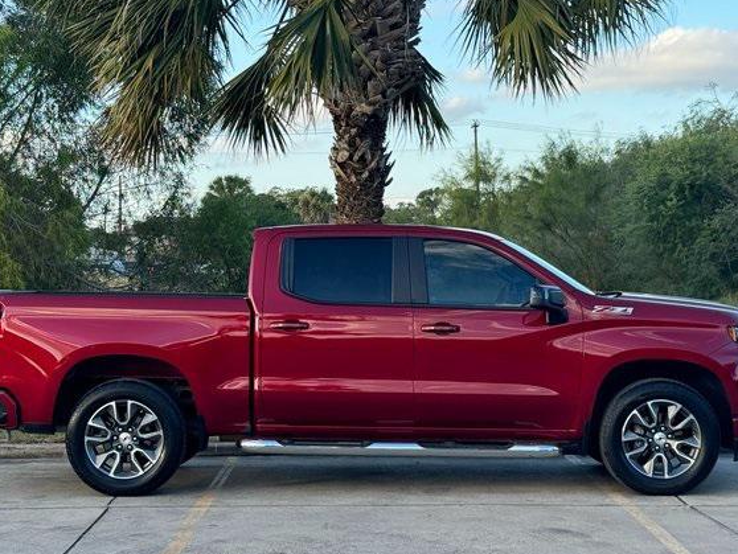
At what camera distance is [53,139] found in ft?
60.3

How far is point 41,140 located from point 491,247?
11642 mm

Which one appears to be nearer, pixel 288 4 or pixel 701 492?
pixel 701 492

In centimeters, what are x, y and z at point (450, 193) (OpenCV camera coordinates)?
(333, -341, 4581)

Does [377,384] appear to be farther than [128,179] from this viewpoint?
No

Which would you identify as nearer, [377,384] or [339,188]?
[377,384]

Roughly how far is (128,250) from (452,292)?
14.8 m

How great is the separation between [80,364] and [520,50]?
5.34 metres

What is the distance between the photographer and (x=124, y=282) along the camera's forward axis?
22.4 metres

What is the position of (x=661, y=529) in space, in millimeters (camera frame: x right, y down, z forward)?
(1908, 1645, 7306)

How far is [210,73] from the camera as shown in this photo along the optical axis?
39.1 feet

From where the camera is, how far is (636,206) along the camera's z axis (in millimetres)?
32474

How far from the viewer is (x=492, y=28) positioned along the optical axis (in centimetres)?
1187

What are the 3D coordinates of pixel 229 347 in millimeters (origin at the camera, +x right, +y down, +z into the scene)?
(-1036, 520, 8319)

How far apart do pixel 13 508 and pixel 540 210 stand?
3164cm

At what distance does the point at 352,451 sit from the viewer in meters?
8.49

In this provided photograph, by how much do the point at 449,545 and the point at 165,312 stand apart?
284cm

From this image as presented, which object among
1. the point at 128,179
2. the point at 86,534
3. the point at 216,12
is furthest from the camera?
the point at 128,179

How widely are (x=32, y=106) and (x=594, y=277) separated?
22176 mm

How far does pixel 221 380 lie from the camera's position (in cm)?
834

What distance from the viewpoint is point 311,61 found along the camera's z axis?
10.6m

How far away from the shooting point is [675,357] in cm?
825

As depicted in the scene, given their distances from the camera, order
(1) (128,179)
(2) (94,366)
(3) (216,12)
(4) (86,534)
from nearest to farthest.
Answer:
(4) (86,534) → (2) (94,366) → (3) (216,12) → (1) (128,179)
